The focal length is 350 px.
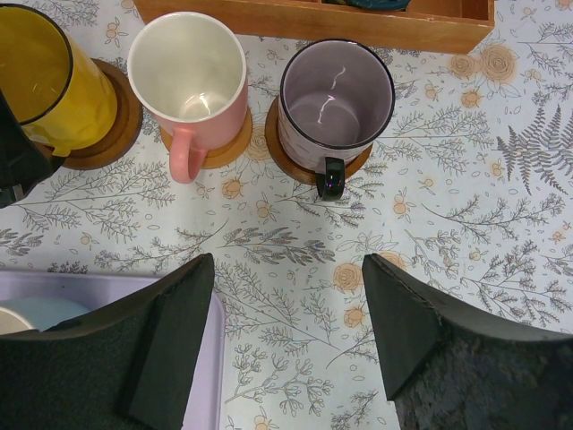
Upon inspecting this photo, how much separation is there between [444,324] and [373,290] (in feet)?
0.195

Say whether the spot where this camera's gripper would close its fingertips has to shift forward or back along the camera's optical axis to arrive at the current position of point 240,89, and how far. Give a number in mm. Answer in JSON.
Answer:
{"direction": "forward", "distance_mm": 93}

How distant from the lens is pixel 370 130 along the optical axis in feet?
0.955

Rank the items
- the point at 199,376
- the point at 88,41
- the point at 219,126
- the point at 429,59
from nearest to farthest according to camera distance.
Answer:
the point at 219,126 → the point at 199,376 → the point at 88,41 → the point at 429,59

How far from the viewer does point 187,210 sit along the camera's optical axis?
0.339 m

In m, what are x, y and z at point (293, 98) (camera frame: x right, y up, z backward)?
(0.003, 0.112, -0.324)

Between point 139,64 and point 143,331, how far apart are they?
8.94 inches

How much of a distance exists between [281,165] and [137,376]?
27.9cm

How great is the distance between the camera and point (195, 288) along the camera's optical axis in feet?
0.403

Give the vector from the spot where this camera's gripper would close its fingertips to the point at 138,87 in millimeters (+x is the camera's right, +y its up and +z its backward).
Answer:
(-105, 111, -94)

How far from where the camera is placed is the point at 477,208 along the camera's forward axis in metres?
0.365

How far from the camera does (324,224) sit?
349mm

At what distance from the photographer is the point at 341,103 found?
34.5 cm

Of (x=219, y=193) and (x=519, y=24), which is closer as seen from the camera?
(x=219, y=193)

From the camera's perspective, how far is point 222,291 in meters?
0.333

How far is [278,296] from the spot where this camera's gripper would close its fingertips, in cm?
19.6

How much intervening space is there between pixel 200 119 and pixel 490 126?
0.312 metres

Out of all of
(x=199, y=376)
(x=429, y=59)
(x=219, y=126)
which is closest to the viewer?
(x=219, y=126)

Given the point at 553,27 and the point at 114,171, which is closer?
the point at 114,171

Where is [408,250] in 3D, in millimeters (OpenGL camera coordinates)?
(120, -32, -353)

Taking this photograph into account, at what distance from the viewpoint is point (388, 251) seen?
0.352m

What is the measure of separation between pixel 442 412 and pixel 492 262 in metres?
0.335

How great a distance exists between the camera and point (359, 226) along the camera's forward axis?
0.352 m

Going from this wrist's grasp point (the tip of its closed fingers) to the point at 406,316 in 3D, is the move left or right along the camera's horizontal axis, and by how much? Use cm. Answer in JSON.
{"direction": "right", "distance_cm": 3.3}

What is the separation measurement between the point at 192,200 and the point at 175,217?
23mm

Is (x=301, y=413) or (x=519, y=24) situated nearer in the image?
(x=301, y=413)

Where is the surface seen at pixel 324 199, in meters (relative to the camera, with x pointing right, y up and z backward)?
(0.028, 0.016, -0.282)
